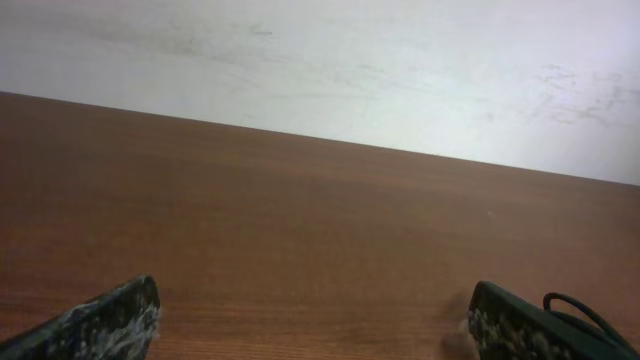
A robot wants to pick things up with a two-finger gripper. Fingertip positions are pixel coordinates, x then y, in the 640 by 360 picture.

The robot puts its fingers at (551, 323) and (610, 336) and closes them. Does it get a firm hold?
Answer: Yes

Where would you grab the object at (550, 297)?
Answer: [[559, 316], [590, 325]]

